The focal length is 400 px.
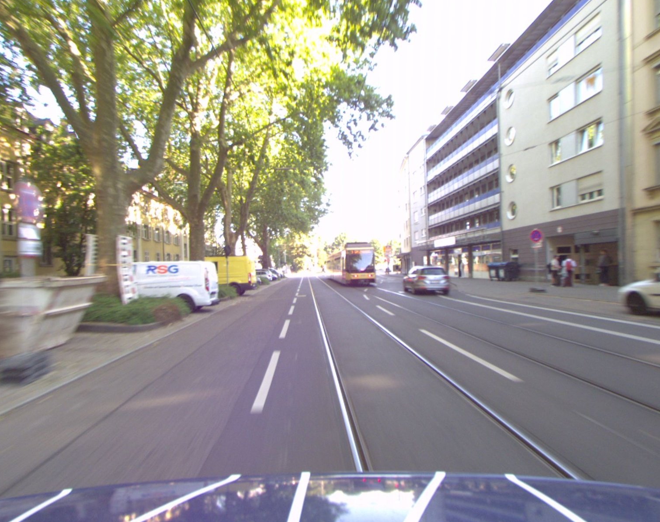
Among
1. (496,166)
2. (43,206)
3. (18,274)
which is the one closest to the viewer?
(18,274)

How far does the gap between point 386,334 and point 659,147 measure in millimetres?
17246

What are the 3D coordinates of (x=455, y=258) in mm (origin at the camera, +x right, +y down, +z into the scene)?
(12832, -131, 42410)

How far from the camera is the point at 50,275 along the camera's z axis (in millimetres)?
26097

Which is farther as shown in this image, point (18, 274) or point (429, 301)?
point (429, 301)

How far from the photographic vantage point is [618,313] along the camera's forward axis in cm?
1165

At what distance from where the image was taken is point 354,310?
14.4 metres

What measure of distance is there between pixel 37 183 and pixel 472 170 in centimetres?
3375

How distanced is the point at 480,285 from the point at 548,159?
8.90m

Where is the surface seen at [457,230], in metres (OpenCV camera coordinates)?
(12.80, -3.02, 41.69)

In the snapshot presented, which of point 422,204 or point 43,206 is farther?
point 422,204

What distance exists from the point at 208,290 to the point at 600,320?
12.1 m

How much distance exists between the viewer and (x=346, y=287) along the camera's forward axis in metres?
28.9

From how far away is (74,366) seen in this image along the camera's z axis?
697cm

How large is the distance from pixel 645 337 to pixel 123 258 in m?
13.1

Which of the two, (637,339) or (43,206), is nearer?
(637,339)

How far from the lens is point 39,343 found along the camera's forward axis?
23.9ft

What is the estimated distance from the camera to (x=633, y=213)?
19.6 metres

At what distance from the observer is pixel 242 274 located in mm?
23882

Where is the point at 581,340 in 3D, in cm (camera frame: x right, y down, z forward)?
(493, 158, 813)

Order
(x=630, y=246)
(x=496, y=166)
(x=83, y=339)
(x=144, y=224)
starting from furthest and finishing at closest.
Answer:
(x=144, y=224)
(x=496, y=166)
(x=630, y=246)
(x=83, y=339)

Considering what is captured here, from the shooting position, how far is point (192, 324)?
12262 millimetres

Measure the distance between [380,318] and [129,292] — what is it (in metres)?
7.65
